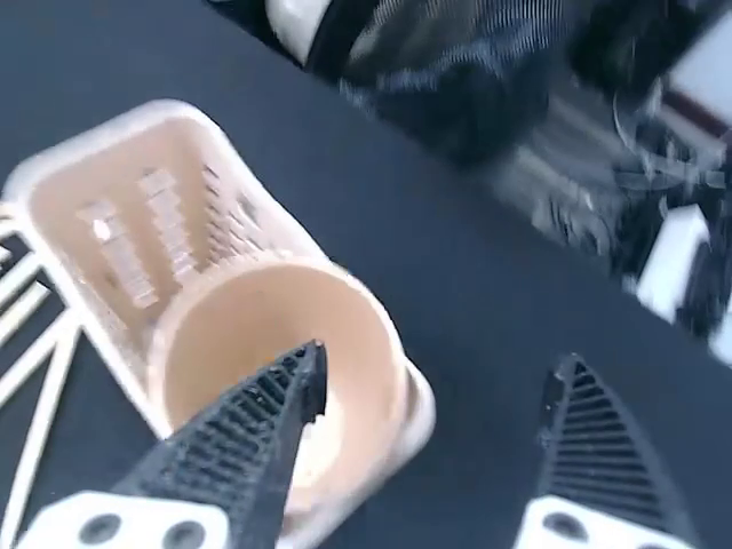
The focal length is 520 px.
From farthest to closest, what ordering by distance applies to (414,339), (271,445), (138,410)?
(414,339) > (138,410) > (271,445)

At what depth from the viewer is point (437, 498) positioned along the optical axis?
1.049 feet

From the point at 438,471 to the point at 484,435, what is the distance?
1.58 inches

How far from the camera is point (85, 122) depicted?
13.88 inches

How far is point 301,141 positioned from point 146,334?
177 millimetres

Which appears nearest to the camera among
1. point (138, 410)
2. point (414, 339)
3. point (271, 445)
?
point (271, 445)

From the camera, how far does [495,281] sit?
0.384 meters

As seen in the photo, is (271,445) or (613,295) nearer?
(271,445)

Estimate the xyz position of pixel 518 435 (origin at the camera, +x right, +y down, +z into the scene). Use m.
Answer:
(0.105, 0.113, 0.347)

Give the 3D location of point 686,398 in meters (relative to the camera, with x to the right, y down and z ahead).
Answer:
(0.242, 0.099, 0.387)

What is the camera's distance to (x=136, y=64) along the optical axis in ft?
1.240

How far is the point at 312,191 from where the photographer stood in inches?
14.76

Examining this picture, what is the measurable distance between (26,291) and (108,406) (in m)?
0.084

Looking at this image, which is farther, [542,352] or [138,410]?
[542,352]

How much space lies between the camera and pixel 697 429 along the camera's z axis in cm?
37.9

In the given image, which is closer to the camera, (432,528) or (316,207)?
(432,528)

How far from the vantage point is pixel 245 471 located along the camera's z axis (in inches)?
3.47

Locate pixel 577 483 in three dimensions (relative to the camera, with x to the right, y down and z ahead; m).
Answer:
(0.036, 0.036, 0.086)

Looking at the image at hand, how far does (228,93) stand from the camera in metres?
0.387

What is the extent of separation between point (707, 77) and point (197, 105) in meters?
1.522

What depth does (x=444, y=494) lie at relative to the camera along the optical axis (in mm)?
322

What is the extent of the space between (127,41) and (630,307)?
1.408 feet

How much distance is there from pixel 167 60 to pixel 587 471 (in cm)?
39.4
